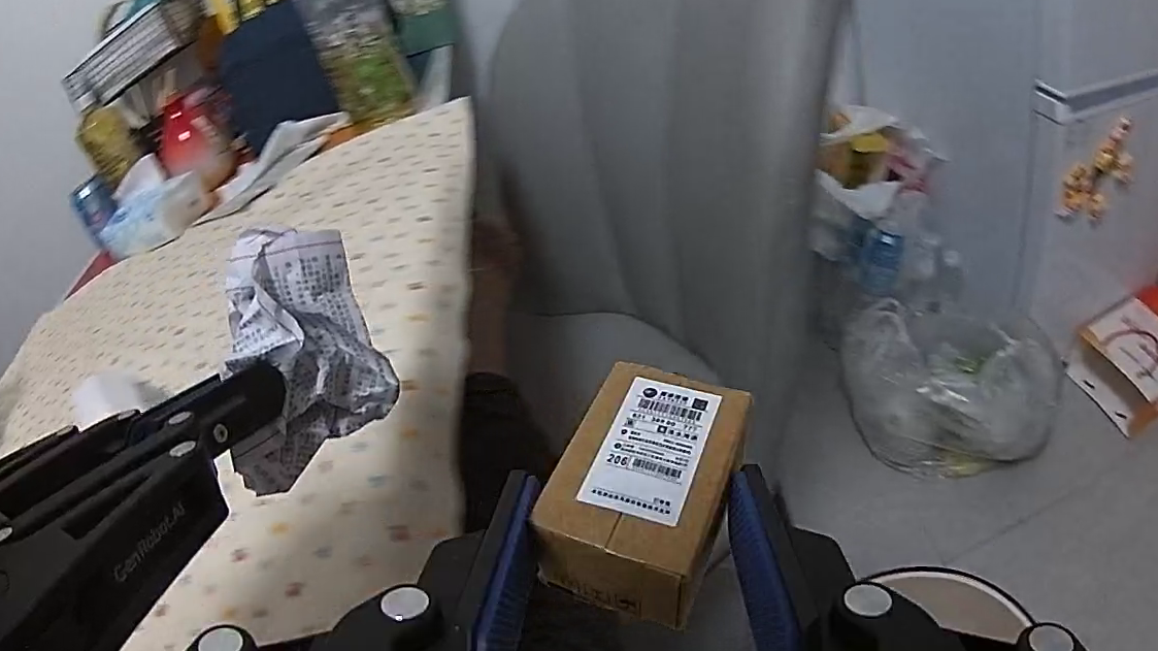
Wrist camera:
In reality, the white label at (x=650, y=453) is 2 cm wide.
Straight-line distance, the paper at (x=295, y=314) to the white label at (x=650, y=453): 13 cm.
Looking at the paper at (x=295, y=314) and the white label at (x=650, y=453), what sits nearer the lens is the white label.
